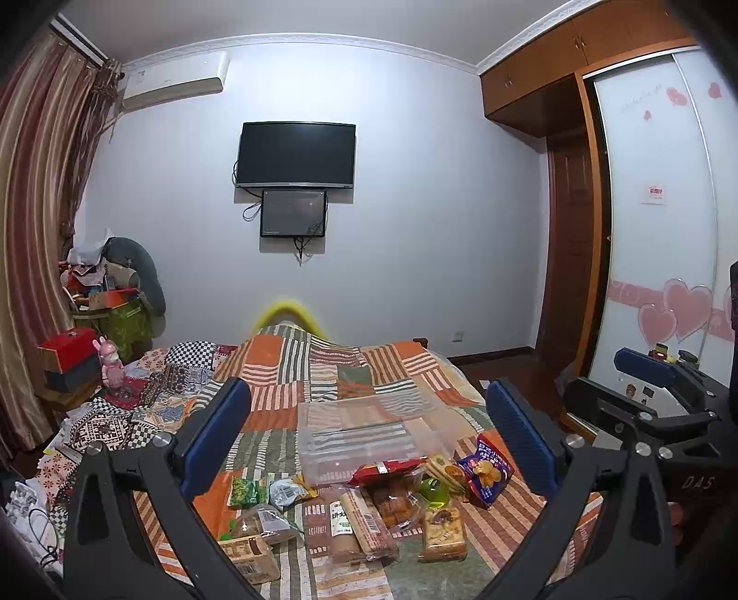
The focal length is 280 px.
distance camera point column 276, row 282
Point column 276, row 282 sits about 172.3 centimeters away.
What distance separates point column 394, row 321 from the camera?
Roughly 197.4 centimeters from the viewpoint.
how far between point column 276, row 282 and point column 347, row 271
Best guess: 45.9 centimeters.
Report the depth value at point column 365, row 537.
It's about 22.9 centimeters away.
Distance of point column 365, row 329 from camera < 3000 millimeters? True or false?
True
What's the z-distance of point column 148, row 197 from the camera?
Close to 137.9 centimeters.
